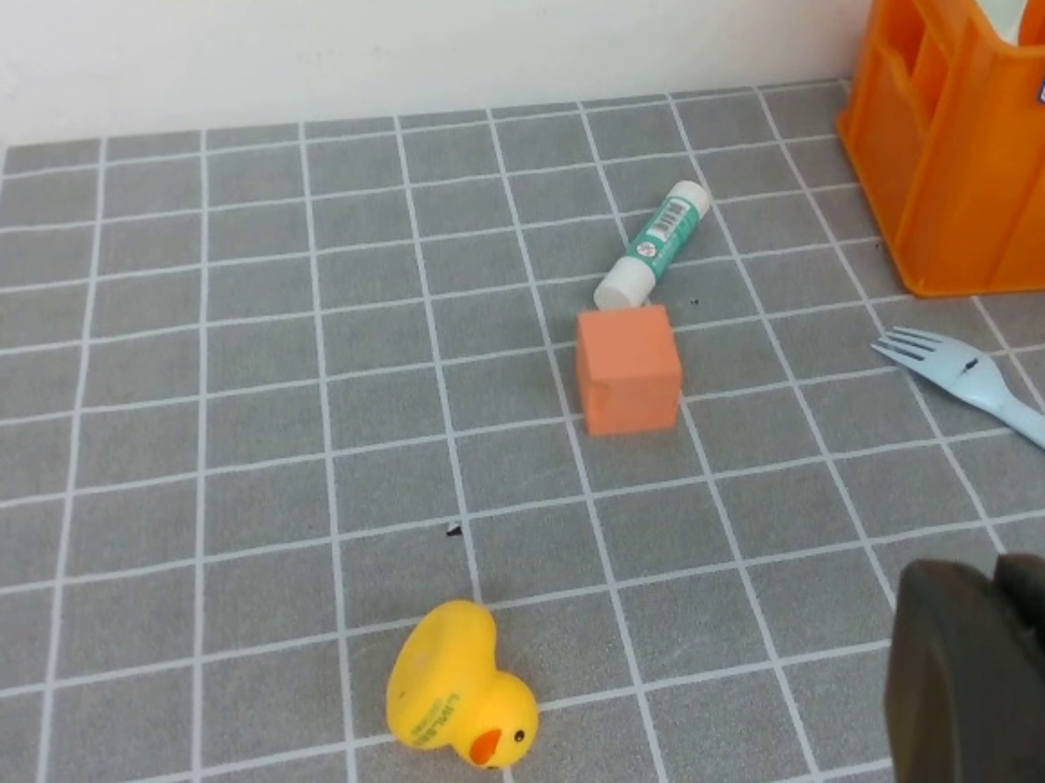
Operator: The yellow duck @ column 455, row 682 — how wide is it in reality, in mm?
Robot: 48 millimeters.
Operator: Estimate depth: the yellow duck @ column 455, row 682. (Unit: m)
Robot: 0.337 meters.
